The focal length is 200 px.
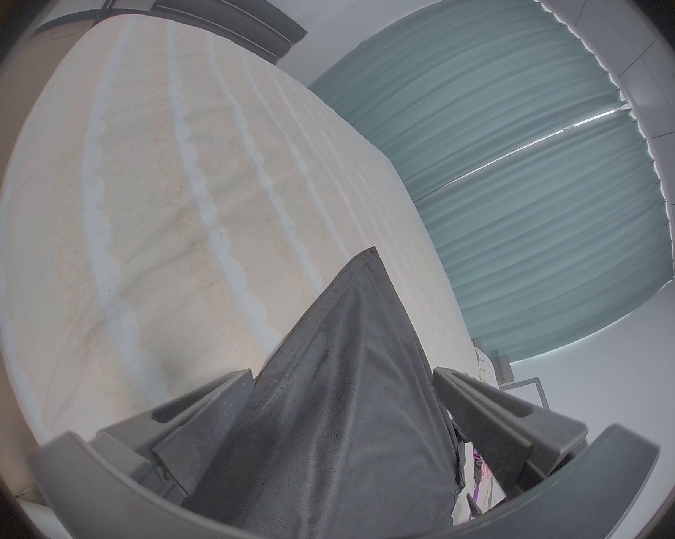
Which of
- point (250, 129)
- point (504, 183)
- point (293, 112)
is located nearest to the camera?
point (250, 129)

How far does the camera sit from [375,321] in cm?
23.9

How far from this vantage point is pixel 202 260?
0.381 ft

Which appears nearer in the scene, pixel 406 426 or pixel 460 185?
pixel 406 426

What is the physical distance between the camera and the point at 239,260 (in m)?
0.139

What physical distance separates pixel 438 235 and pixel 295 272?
1555 millimetres

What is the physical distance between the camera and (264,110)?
0.239 meters

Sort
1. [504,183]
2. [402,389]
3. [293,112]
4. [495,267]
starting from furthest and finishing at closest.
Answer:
1. [495,267]
2. [504,183]
3. [293,112]
4. [402,389]

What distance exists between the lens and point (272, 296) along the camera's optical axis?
149 millimetres

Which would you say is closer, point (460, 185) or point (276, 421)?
point (276, 421)

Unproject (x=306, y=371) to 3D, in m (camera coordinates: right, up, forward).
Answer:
(-0.024, -0.077, 0.137)

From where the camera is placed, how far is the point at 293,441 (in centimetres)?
10.3

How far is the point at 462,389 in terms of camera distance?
0.209 ft

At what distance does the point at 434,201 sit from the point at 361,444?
1.622 m

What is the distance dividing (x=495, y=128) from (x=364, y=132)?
3.513ft

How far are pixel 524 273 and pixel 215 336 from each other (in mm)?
1871

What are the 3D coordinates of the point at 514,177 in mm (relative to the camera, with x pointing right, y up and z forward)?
(1291, 695, 1052)

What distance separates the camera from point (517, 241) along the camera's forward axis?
1154 millimetres

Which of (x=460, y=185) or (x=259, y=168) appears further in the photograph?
(x=460, y=185)

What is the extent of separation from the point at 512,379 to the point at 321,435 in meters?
1.978

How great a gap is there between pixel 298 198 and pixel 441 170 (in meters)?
1.544

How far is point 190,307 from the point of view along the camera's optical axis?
0.100 meters

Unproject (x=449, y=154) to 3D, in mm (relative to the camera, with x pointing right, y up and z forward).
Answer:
(845, 894, 1257)
